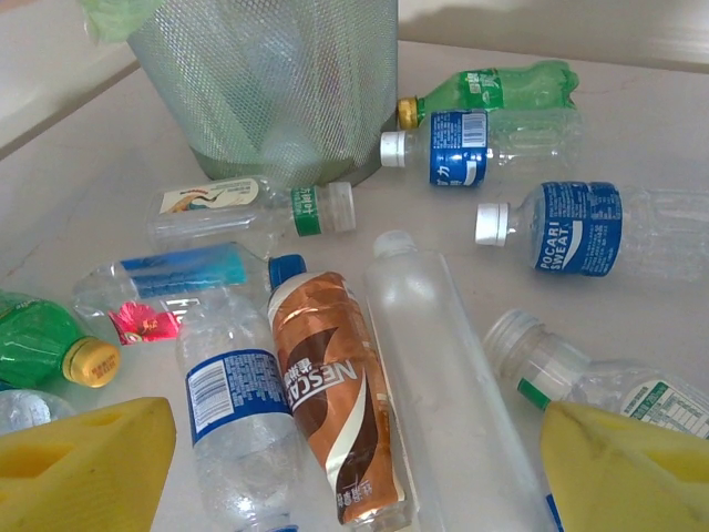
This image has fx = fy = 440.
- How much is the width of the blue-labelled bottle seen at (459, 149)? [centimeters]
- That'd be about 5.7 centimeters.
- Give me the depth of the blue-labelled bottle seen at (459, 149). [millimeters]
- Roughly 347 millimeters from the viewpoint.
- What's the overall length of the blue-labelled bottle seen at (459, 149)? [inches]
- It comes to about 6.2 inches.
